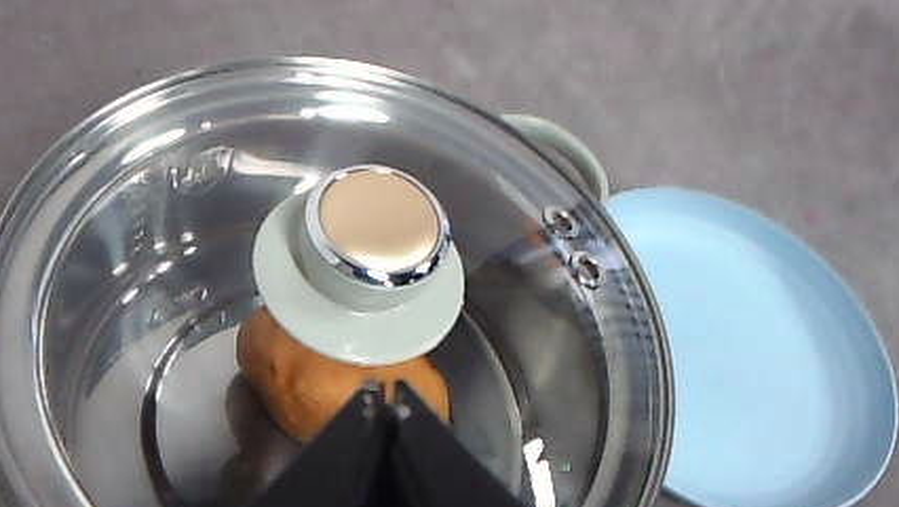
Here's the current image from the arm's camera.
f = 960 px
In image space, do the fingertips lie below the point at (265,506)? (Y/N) N.
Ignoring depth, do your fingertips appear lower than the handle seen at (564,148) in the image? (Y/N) Y.
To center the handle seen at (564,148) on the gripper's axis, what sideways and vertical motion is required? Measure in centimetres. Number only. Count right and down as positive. [8.3, 5.3]
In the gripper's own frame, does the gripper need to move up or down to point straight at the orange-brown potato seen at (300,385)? down
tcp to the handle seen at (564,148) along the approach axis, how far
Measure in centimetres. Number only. 31.0
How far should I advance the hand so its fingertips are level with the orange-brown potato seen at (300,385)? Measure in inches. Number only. 7.9
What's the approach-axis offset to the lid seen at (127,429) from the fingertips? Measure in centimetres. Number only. 23.6
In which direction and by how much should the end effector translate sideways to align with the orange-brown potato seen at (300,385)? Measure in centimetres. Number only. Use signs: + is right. -3.2
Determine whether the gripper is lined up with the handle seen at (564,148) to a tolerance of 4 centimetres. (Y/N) N.
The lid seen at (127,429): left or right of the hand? left
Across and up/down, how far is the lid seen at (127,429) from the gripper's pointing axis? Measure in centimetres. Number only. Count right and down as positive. [-11.0, 15.6]
